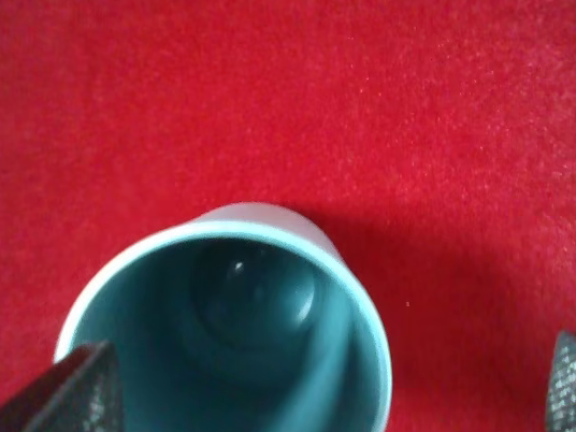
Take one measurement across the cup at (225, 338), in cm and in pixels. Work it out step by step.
Physical size ≈ 7.0 cm
Edge pixels: (59, 338), (386, 338)
Size in pixels = 386 - 59 = 327 px
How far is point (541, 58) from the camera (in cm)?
24.2
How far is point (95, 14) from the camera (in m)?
0.23
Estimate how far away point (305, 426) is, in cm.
18.8
